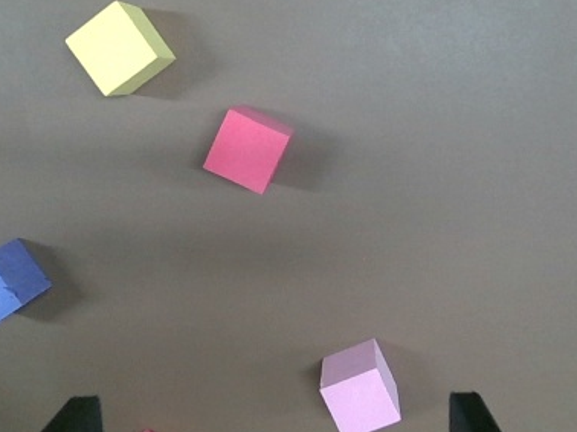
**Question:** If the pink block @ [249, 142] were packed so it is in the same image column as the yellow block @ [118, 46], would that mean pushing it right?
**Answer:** No

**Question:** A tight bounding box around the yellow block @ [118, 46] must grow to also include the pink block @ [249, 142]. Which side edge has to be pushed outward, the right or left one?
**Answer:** Right

